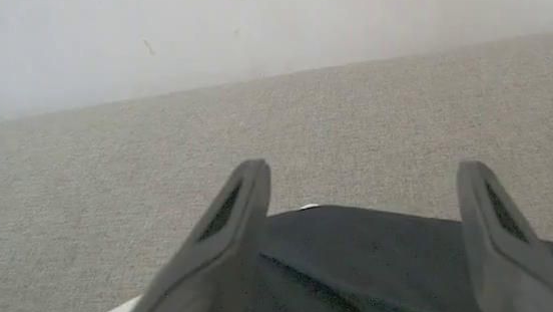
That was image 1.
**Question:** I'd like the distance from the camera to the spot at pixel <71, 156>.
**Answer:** 42.9 cm

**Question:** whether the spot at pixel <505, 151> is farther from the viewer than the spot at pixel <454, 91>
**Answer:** no

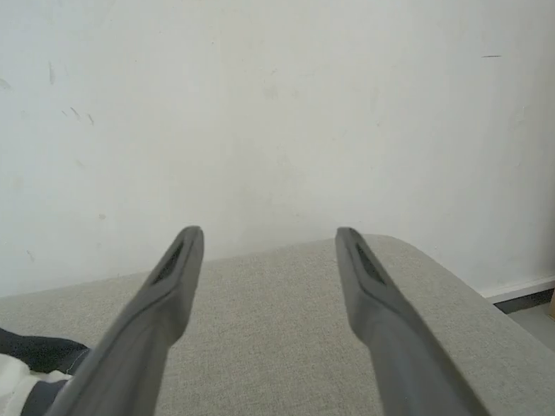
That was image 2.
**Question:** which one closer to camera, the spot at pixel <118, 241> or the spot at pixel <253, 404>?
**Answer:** the spot at pixel <253, 404>

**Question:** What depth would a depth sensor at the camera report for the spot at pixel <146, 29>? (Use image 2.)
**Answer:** 45.2 cm

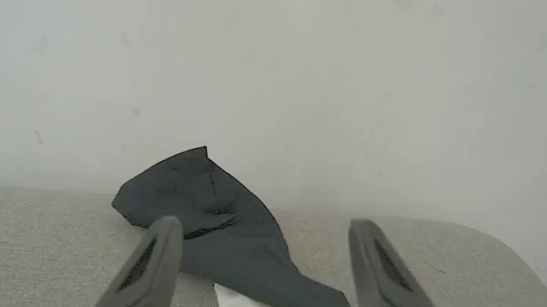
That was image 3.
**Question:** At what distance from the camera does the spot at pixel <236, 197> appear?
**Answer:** 43.6 cm

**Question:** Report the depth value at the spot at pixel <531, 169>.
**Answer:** 58.9 cm

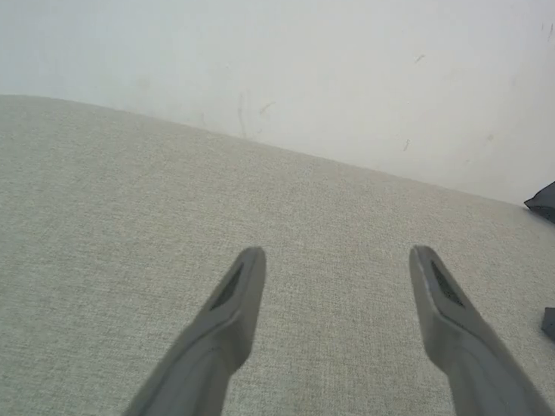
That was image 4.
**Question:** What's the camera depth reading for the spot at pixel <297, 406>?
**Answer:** 19.1 cm

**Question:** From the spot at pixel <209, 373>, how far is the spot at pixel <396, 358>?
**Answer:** 17.5 cm

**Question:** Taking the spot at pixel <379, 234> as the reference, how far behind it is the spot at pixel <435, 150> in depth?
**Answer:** 26.0 cm

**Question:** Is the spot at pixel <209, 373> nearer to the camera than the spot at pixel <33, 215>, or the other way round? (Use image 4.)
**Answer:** the spot at pixel <209, 373>

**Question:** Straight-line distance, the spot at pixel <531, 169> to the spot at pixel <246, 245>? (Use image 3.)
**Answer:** 43.3 cm

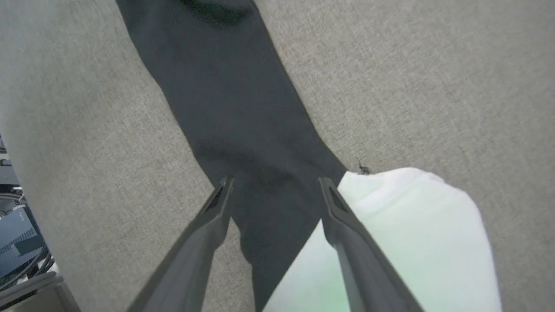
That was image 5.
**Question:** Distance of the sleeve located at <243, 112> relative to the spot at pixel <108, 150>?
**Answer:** 8.7 cm

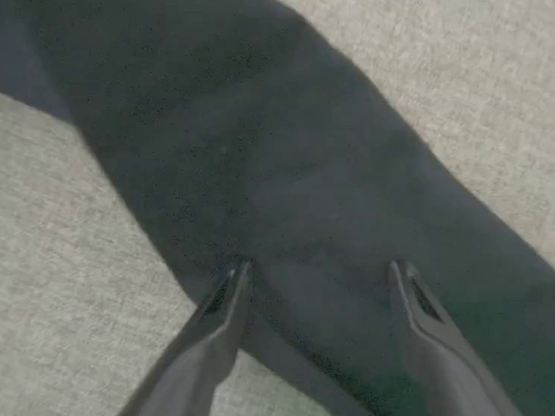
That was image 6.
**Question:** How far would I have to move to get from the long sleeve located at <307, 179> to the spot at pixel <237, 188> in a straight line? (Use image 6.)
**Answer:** 1.9 cm

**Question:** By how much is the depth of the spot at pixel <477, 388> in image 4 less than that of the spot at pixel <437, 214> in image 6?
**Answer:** 4.4 cm

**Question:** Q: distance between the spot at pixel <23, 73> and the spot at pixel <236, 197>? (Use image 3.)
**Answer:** 29.3 cm

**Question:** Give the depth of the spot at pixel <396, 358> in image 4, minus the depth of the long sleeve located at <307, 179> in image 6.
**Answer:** 11.1 cm

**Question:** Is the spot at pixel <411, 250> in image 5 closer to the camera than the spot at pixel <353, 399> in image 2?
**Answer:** yes

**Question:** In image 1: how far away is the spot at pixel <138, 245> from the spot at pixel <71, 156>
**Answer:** 14.8 cm

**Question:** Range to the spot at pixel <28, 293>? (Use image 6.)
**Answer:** 10.2 cm

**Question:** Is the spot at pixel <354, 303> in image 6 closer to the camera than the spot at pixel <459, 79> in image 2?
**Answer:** yes

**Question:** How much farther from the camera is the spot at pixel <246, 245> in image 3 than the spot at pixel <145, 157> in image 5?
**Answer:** 24.0 cm

